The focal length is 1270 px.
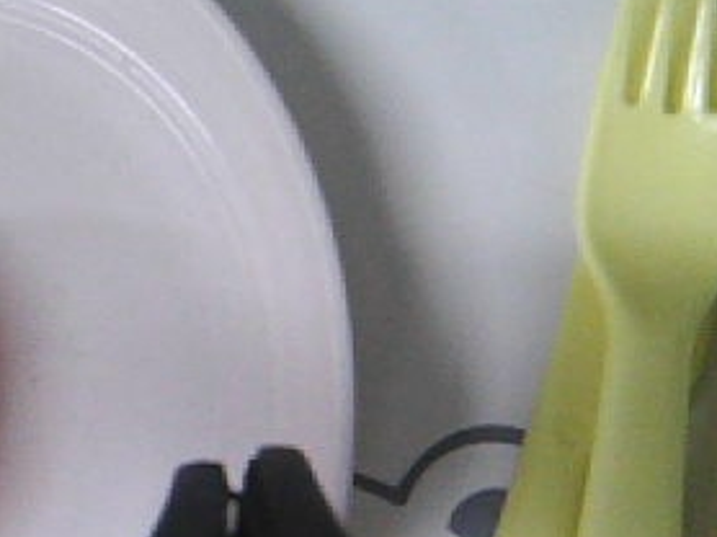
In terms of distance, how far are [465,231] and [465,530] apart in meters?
0.048

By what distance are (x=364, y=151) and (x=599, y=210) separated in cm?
4.2

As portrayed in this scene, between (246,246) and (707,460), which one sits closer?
(707,460)

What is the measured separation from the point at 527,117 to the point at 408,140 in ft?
0.066

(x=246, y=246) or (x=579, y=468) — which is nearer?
(x=579, y=468)

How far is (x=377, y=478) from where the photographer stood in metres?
0.212

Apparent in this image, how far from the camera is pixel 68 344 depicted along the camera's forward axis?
0.228m

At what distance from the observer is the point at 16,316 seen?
0.231 m

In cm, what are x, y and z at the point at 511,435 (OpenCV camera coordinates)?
(2.4, 2.6, 20.8)

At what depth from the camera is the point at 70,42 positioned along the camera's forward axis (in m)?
0.237

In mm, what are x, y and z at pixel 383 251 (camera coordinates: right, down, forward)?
(4, -3, 217)

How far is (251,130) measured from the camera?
0.226m

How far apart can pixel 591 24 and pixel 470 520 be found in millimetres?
83

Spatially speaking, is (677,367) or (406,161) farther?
(406,161)

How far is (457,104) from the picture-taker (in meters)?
0.218

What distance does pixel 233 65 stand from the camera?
22.6 cm

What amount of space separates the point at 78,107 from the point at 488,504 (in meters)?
0.103

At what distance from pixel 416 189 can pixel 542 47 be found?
3.2 centimetres

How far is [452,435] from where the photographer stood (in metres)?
0.210

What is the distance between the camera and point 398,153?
0.219m

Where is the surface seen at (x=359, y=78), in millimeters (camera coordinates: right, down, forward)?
(0, -33, 223)
